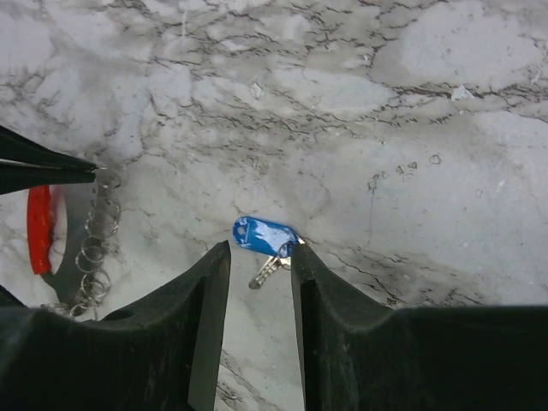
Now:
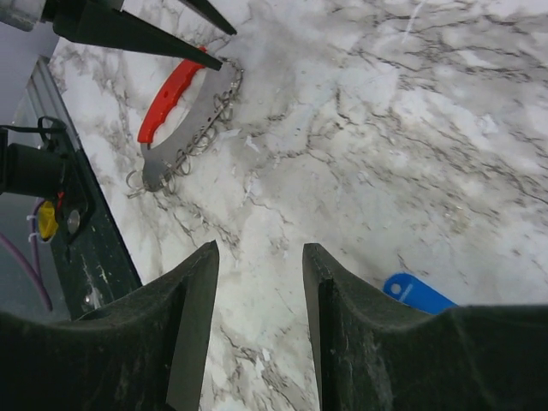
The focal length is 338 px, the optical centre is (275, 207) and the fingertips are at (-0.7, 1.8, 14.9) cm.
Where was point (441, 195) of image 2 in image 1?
[245, 151]
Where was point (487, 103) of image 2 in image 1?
[251, 75]
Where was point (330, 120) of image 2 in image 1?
[153, 121]
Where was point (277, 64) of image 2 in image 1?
[95, 86]
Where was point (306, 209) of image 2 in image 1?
[160, 198]
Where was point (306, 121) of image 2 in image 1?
[136, 127]
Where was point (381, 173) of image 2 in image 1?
[202, 149]
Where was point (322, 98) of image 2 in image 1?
[141, 105]
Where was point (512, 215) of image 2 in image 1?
[290, 148]
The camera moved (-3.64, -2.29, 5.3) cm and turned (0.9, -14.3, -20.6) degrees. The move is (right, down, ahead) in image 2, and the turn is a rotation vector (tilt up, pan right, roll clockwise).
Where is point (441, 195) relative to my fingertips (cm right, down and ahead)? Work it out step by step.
Match in image 1: (245, 151)
Lens distortion: small
With the camera's turn undone = (245, 151) rotated by (-0.9, 14.3, 20.6) degrees = (349, 164)
Disparity in x = 349 - 441 = -92 px
Pixels from centre = 349 - 275 = 74 px
Depth = (focal length · move right - pixels from centre · move ahead) / disparity = (338 · (-3.64) - 74 · 5.3) / (-92) = (-1230.32 - 392.2) / (-92) = -1622.52 / (-92) = 17.6 cm
Right of the camera = (x - centre x) · depth / focal length = (441 - 275) · 17.6 / 338 = 8.6 cm
Down from the camera = (y - centre y) · depth / focal length = (195 - 207) · 17.6 / 338 = -0.6 cm
From the fingertips = (right, down, depth) - fingertips = (8.6, -0.6, 17.6) - (-0.7, 1.8, 14.9) = (9.3, -2.4, 2.7) cm
Is that point where the fingertips would close? no
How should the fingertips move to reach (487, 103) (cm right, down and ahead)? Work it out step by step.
Match in image 1: (251, 75)
Lens distortion: small
With the camera's turn undone = (251, 75) rotated by (-0.9, 14.3, 20.6) degrees = (383, 92)
Disparity in x = 383 - 487 = -104 px
Pixels from centre = 383 - 275 = 108 px
Depth = (focal length · move right - pixels from centre · move ahead) / disparity = (338 · (-3.64) - 108 · 5.3) / (-104) = (-1230.32 - 572.4) / (-104) = -1802.72 / (-104) = 17.3 cm
Right of the camera ≈ 11.0 cm
Down from the camera ≈ -5.4 cm
From the fingertips = (right, down, depth) - fingertips = (11.0, -5.4, 17.3) - (-0.7, 1.8, 14.9) = (11.7, -7.2, 2.4) cm
Is that point where the fingertips would close? no
